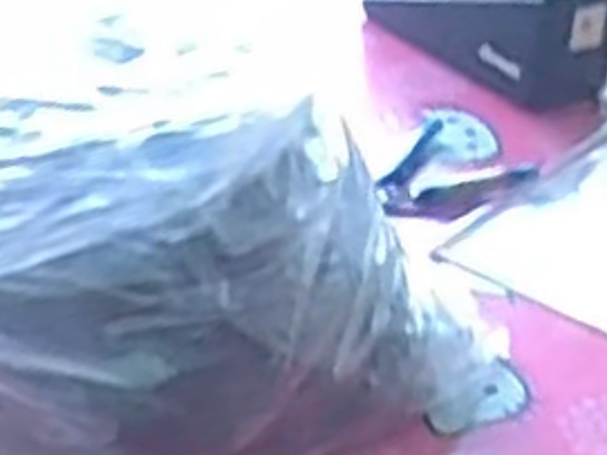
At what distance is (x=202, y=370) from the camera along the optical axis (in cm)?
57.7

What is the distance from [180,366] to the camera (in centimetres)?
57.2

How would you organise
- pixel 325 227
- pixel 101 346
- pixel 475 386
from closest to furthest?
pixel 101 346 → pixel 325 227 → pixel 475 386

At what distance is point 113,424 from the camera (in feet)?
1.870

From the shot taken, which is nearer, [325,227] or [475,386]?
[325,227]

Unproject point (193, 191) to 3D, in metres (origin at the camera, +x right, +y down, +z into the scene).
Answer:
(-0.044, -0.015, 0.579)

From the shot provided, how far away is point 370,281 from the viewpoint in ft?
2.153

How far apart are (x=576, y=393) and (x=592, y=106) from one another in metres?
0.357

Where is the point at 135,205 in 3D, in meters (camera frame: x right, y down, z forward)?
(-0.066, -0.009, 0.569)

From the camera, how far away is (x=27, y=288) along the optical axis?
560 mm

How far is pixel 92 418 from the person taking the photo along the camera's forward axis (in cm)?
57.1

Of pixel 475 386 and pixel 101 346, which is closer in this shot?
pixel 101 346

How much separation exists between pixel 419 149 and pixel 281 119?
371 mm

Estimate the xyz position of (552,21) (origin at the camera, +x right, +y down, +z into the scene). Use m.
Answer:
(0.176, -0.146, 1.006)

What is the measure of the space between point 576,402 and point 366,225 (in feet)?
0.499

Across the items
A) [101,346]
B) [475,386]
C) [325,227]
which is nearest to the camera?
[101,346]

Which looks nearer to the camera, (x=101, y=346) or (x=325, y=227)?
(x=101, y=346)

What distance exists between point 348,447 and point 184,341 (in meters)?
0.136

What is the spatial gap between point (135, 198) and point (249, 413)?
0.103 metres

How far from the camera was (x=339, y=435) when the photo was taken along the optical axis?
2.167ft

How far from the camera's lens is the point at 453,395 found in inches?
27.96

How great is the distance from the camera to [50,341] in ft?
1.843

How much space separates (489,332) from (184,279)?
22.9 centimetres
